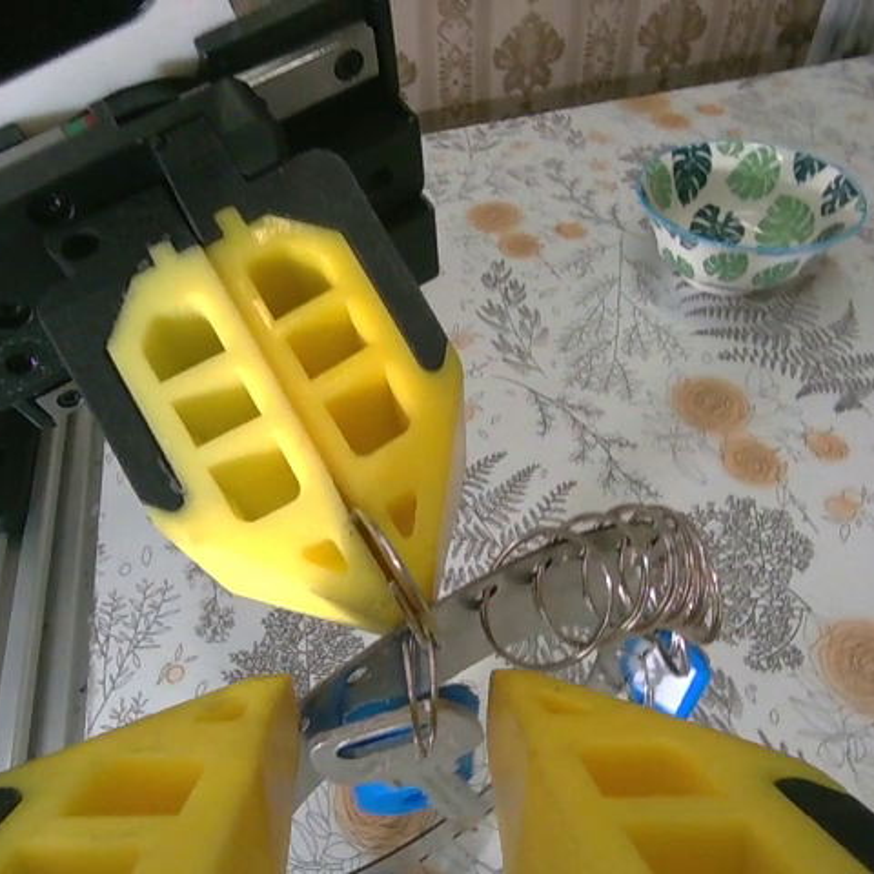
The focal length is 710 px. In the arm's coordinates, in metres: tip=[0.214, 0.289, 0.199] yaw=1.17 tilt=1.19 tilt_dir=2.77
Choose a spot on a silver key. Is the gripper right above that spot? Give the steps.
Silver key: at (339, 754)
Spot straight below the gripper: (398, 743)
Offset right in the picture ≈ -0.009 m
Offset up in the picture ≈ 0.001 m
Picture right, in the arm's axes = (cos(yaw), sin(yaw)) = (cos(1.17), sin(1.17)) = (0.390, 0.921)
Picture up, in the arm's axes = (-sin(yaw), cos(yaw)) = (-0.921, 0.390)
Move = offset right × picture right + offset up × picture up = -0.009 × (0.390, 0.921) + 0.001 × (-0.921, 0.390) = (-0.004, -0.008) m
Target = tip + move = (0.214, 0.289) + (-0.004, -0.008) = (0.210, 0.281) m
Distance to move = √((-0.004)² + (-0.008)²) = 0.009 m
Lined up (within 0.02 m)? 0.009 < 0.02, so yes
